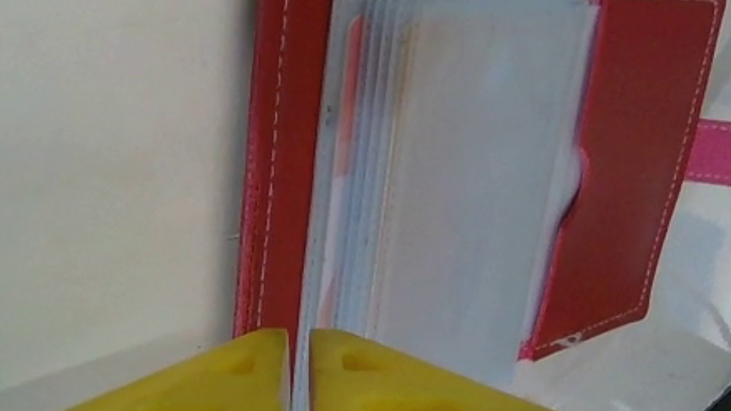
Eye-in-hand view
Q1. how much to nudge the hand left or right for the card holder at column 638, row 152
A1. 9.5 centimetres right.

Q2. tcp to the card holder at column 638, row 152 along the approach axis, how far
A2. Approx. 9.0 centimetres.

